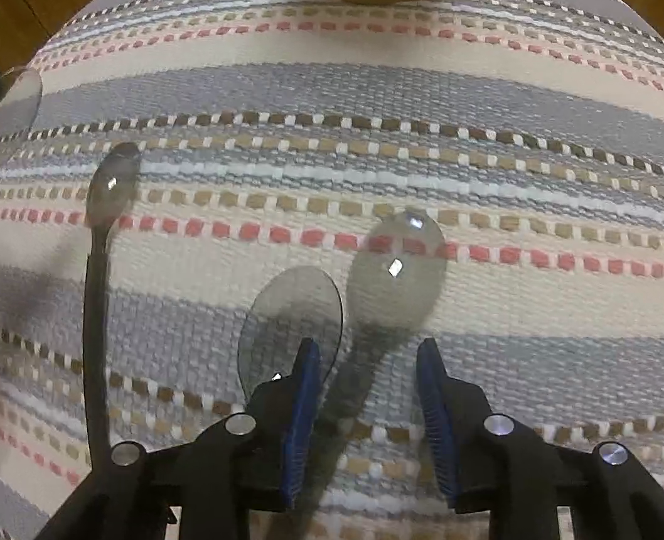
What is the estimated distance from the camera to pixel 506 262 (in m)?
0.139

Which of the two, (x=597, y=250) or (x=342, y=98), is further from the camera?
(x=342, y=98)

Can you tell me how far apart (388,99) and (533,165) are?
7.3 cm

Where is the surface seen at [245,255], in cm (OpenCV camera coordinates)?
(-3.5, -0.6, 15.1)

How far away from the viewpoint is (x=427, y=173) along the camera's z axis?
6.03 inches

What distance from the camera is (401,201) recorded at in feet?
0.493

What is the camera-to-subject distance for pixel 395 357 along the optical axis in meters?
0.134

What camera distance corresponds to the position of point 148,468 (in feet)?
0.231

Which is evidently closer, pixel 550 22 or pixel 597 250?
pixel 597 250

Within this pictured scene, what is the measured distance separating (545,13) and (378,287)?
0.678 feet

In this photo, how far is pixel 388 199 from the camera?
151 millimetres

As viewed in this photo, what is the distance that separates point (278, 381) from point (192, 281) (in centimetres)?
7.0

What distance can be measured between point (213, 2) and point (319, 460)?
0.268 meters

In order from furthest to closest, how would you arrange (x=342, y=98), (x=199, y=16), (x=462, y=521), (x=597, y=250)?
(x=199, y=16)
(x=342, y=98)
(x=597, y=250)
(x=462, y=521)

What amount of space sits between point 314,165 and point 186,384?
103 mm

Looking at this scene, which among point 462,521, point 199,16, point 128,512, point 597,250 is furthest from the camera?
point 199,16

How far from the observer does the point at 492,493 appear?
64 millimetres

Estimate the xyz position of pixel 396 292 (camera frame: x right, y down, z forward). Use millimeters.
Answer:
(24, 8, 141)

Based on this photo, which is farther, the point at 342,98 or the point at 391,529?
the point at 342,98

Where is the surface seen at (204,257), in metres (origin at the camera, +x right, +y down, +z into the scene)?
(-0.053, -0.005, 0.153)

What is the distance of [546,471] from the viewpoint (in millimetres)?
61

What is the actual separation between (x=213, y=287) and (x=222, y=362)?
0.097ft

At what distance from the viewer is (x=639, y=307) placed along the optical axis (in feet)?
0.413
